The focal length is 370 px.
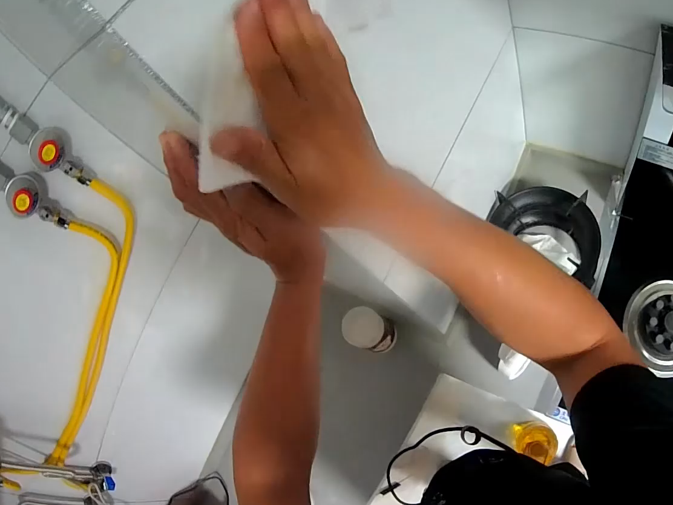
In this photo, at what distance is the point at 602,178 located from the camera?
73.3 cm

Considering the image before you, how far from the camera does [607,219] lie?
692mm

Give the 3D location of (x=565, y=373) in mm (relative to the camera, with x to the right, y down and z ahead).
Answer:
(214, 121, 294)

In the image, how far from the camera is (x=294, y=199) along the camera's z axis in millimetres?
253

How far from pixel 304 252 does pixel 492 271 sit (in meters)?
0.154

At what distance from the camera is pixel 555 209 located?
713mm

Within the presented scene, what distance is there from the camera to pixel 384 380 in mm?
933

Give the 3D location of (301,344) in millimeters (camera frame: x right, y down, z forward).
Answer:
(-35, 89, 352)

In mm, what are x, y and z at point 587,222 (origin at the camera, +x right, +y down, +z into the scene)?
(493, -56, 613)

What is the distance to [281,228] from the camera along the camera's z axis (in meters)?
0.290

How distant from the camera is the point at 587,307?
27.1 cm

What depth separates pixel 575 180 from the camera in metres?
0.768

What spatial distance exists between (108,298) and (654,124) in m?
0.960

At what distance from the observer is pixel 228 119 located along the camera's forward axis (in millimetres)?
210
